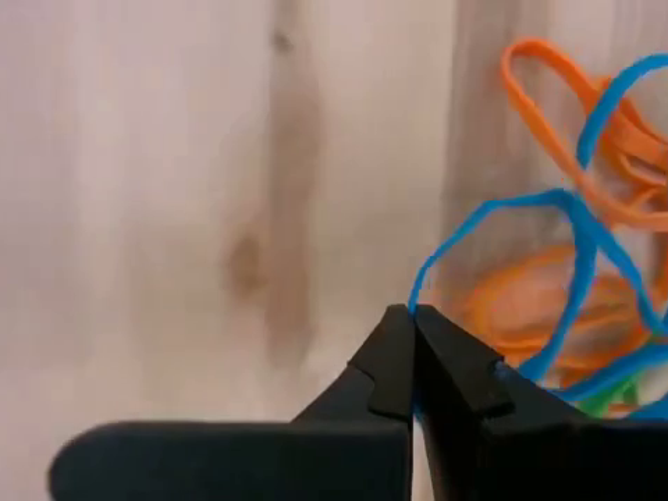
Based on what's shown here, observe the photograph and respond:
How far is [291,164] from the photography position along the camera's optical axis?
120mm

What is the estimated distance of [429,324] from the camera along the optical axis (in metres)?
0.091

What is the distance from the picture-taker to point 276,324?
0.127 metres

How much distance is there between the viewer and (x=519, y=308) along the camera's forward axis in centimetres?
12.9

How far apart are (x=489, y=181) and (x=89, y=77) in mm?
106

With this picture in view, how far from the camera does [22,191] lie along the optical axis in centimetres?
11.5

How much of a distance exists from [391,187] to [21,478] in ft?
0.422

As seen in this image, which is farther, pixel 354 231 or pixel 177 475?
pixel 354 231

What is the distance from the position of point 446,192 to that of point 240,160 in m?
0.056

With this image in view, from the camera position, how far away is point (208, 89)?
0.115 meters

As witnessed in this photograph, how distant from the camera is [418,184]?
4.88 inches

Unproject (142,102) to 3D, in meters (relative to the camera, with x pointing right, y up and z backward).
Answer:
(-0.047, 0.036, -0.114)

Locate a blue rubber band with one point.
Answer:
(572, 301)

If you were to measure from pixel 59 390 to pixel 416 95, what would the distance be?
4.87 inches

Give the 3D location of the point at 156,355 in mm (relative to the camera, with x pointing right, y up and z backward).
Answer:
(-48, -29, -125)

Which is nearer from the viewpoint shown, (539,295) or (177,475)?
(177,475)

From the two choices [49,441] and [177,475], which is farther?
[49,441]

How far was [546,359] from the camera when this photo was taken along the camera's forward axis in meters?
0.128
